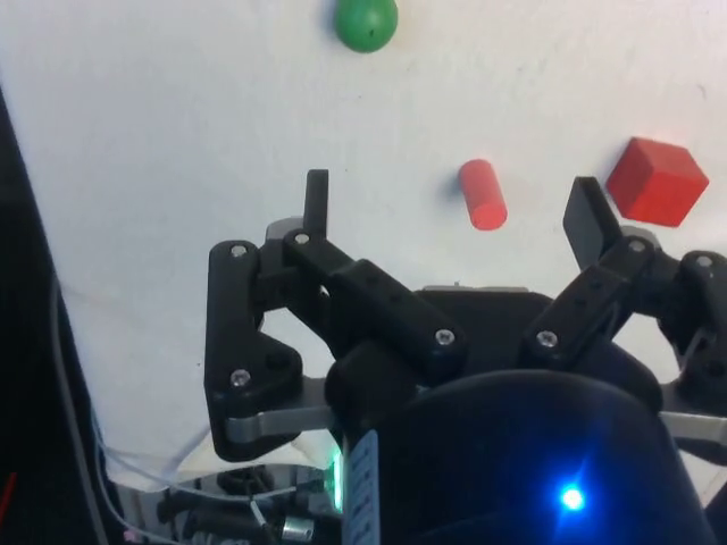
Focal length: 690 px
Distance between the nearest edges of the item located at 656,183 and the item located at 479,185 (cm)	9.7
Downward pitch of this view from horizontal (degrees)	49
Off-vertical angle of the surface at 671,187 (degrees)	88
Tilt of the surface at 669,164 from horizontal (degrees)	87
